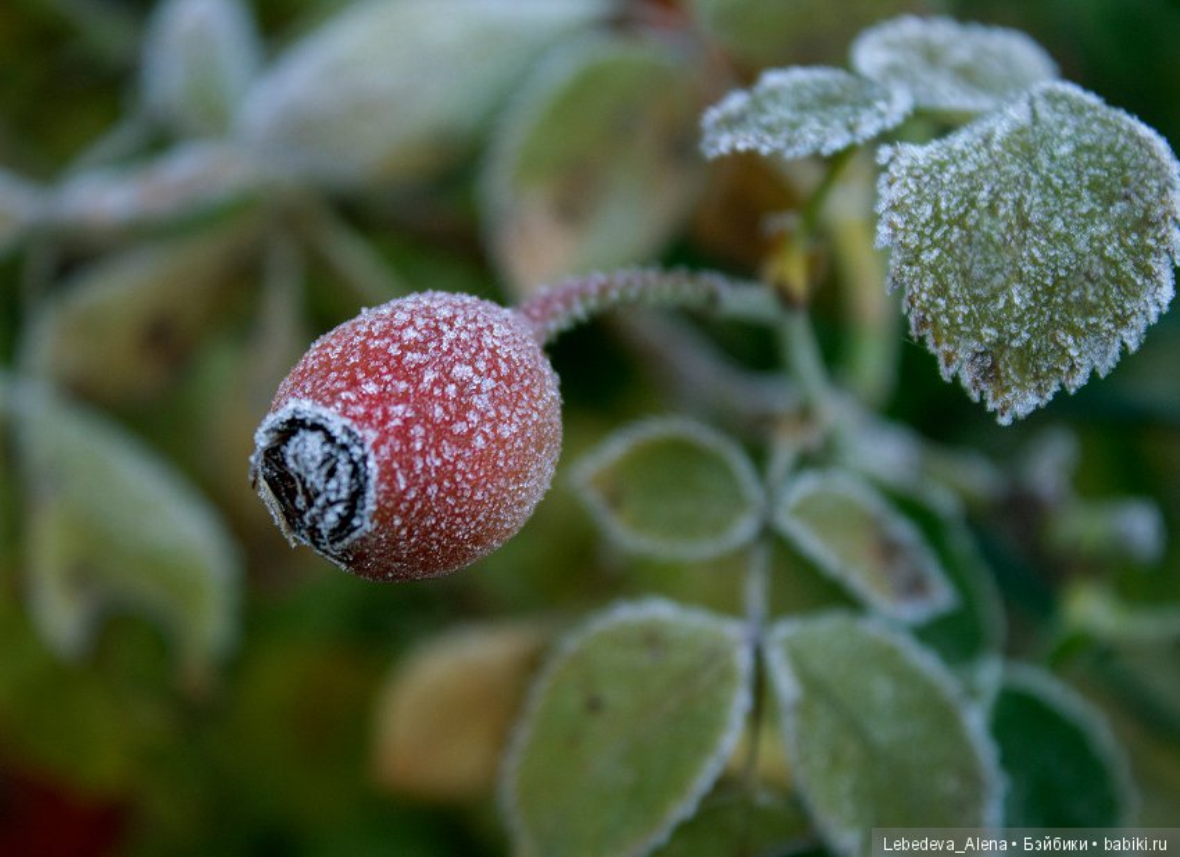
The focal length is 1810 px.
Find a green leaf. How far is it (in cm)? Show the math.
Location: (120, 535)
Edge pixels: (11, 402), (217, 657)
Apparent size = √((217 - 11)² + (657 - 402)²) = 328 px
Real size ≈ 3.0 cm
Depth = focal length · real size / apparent size = 1810 · 3.0 / 328 = 16.6 cm
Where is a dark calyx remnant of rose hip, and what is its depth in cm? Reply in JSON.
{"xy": [315, 479], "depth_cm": 9.8}
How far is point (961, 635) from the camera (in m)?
0.143
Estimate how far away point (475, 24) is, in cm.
17.1
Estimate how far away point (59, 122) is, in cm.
20.4
